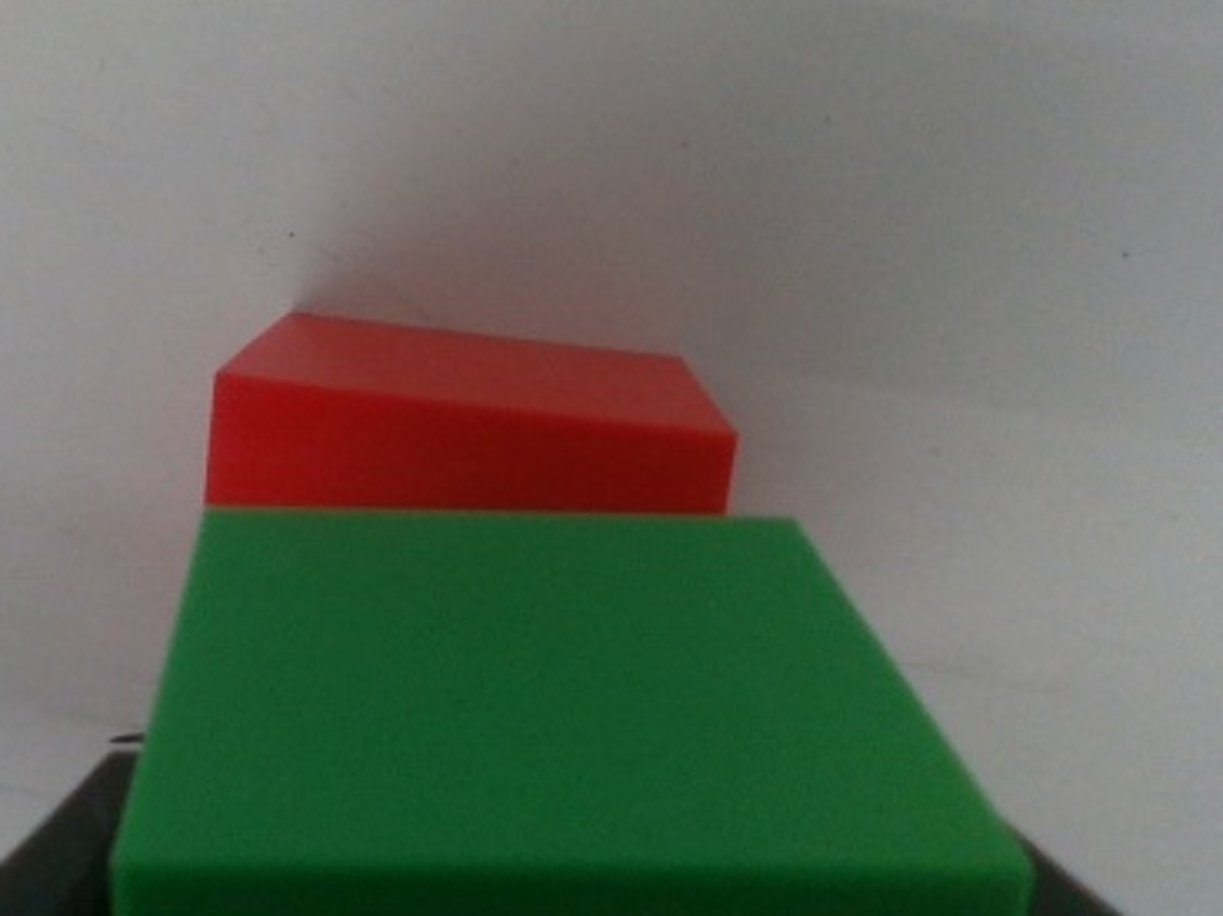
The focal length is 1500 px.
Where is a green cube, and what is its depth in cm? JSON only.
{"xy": [548, 774], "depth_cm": 9.3}
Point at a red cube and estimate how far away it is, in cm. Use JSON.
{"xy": [481, 428], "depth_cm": 14.4}
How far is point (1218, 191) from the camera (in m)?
0.177
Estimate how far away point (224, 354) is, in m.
0.186
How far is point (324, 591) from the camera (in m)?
0.115
